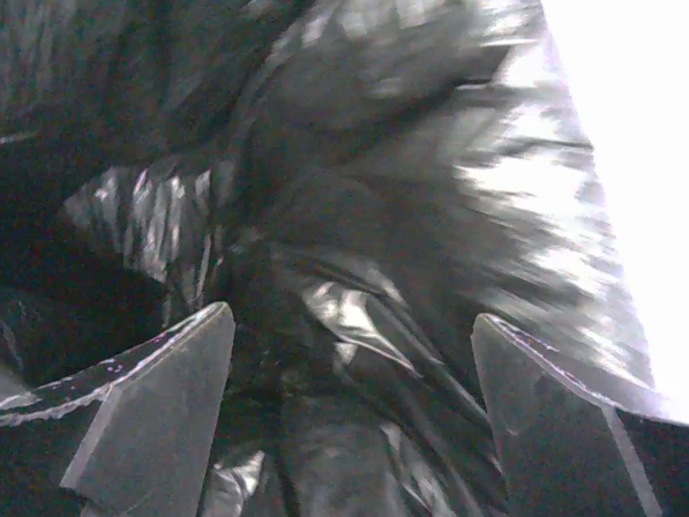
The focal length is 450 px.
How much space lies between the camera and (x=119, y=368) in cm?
9.4

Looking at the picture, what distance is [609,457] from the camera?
69 mm

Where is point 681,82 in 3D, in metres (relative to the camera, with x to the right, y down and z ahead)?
(0.335, -0.175, 0.439)

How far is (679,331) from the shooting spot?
52.7cm

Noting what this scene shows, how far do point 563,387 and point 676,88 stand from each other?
1.656 feet

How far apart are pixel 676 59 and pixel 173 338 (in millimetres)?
538

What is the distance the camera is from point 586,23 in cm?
51.2

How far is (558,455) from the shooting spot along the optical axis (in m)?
0.086

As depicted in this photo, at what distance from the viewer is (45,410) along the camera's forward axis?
0.225 ft

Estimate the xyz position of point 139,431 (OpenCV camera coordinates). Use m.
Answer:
(-0.039, 0.033, 0.086)

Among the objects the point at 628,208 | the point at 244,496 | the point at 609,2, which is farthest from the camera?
the point at 628,208

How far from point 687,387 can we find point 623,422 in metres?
0.621

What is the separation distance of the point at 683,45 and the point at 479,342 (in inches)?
18.36

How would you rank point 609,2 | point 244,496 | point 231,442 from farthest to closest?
point 609,2
point 231,442
point 244,496

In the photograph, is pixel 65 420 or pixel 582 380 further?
pixel 582 380

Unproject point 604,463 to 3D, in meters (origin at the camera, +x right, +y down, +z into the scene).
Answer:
(0.042, 0.033, 0.070)

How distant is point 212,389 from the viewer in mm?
129

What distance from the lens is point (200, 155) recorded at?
28.8cm

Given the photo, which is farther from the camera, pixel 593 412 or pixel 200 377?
pixel 200 377

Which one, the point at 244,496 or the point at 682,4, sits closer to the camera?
the point at 244,496

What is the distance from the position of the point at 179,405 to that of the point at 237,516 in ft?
0.435

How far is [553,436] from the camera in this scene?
0.291 ft

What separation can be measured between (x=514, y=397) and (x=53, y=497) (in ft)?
0.313
